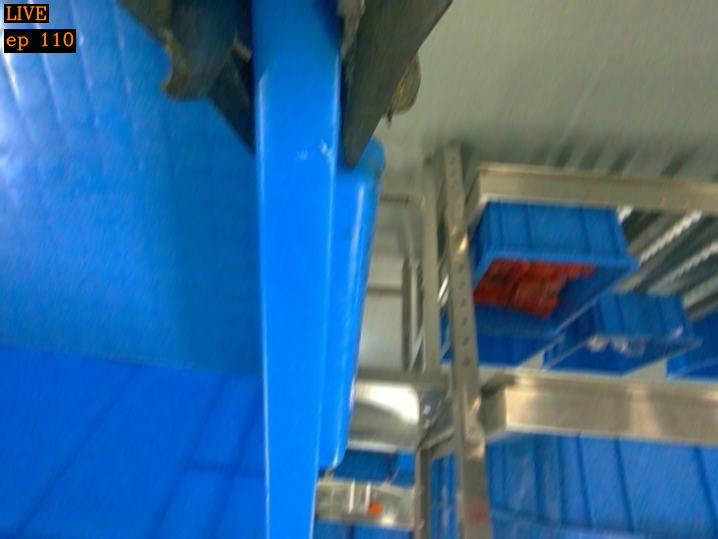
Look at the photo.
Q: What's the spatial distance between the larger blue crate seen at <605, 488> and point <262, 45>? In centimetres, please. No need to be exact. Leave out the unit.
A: 87
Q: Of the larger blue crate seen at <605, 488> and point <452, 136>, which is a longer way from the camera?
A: point <452, 136>
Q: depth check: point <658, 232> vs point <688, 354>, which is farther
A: point <688, 354>
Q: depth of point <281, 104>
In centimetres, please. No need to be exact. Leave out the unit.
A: 8
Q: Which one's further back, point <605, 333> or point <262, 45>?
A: point <605, 333>
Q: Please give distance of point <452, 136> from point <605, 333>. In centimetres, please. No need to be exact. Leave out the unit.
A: 77
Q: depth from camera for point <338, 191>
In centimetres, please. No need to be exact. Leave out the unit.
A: 9
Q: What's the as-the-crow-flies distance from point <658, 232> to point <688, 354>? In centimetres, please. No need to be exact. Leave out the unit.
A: 81
